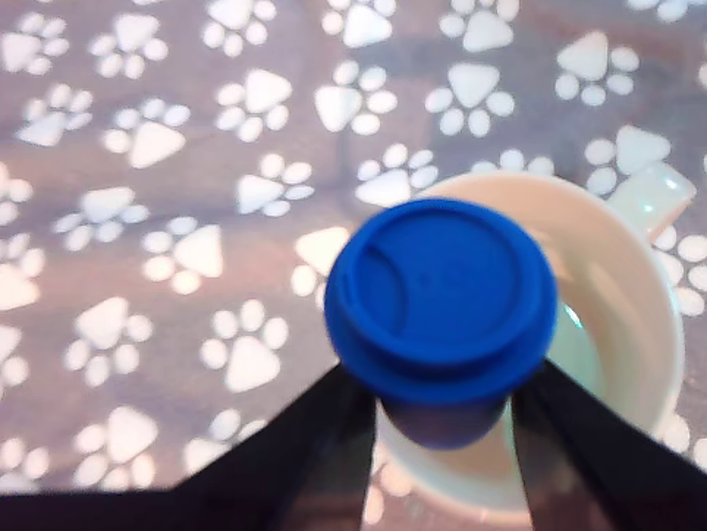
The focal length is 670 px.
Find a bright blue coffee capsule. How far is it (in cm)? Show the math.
Location: (440, 297)
Edge pixels: (360, 229), (517, 385)
Size in the image = sqrt((517 - 360)^2 + (385 - 229)^2) = 221 px
Physical size: about 3.1 cm
Distance from the camera = focal length * physical size / size in the image = 670 * 3.1 / 221 = 9.4 cm
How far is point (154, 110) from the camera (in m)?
0.285
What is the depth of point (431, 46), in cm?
27.6
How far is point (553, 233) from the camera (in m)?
0.188
